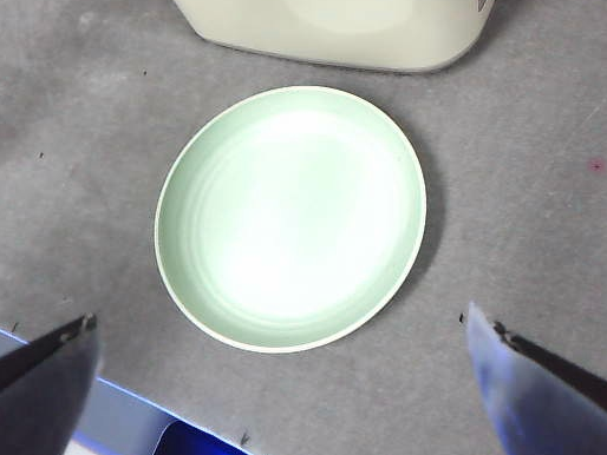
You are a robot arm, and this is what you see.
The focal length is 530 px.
Query: How big is the depth gap between point (227, 116) and point (416, 366) (inches)? Answer in a sentence.
Result: Point (227, 116) is farther by 2.7 in.
Query: What's the camera depth reading for point (436, 403) (inches)? Tell me briefly.
Result: Looks like 13.1 in.
Query: how far away is point (117, 230) from the camera in this shot
Give it in inches. Answer in a sentence.
Result: The depth is 17.1 in.
Query: I'm trying to figure out how much farther back point (18, 233) is than point (302, 219). Any idea (inches)? Answer in a sentence.
Result: Point (18, 233) is farther by 2.7 in.
Query: I want to know how far point (286, 222) is from the camera. Give it in inches. Tell me briefly.
Result: Approximately 15.5 in.
